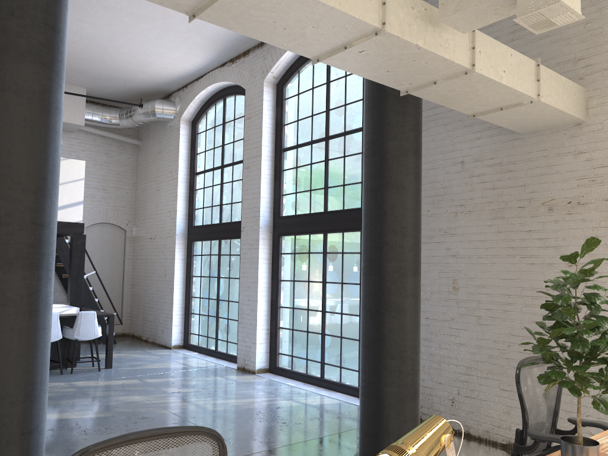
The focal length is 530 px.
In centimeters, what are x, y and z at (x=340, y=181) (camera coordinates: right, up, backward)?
(52, 78, -751)

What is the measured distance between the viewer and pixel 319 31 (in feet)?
9.85

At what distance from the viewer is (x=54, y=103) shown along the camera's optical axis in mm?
2803

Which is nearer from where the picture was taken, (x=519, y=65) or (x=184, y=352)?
(x=519, y=65)

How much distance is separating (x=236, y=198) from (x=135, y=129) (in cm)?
455

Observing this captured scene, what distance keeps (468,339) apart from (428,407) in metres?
0.93

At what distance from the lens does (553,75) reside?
168 inches

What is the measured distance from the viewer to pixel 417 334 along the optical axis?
14.9 feet

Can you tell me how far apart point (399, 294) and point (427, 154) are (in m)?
2.14

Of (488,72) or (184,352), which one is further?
(184,352)

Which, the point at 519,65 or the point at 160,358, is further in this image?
the point at 160,358

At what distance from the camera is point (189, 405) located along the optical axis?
631cm

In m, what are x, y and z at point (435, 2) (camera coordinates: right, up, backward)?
(1.49, 2.65, -5.98)

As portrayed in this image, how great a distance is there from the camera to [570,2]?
8.47ft

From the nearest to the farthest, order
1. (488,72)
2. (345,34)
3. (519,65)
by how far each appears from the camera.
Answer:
(345,34) < (488,72) < (519,65)

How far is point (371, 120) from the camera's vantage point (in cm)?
467

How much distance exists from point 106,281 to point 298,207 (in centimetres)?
620

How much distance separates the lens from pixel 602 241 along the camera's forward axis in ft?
14.6

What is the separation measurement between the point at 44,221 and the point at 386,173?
278 centimetres

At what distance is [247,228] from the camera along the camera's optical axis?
874cm

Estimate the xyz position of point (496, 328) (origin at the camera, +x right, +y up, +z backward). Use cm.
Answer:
(189, -90, -517)

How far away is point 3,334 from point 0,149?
0.90m

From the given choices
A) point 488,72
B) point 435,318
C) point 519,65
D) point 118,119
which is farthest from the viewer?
point 118,119
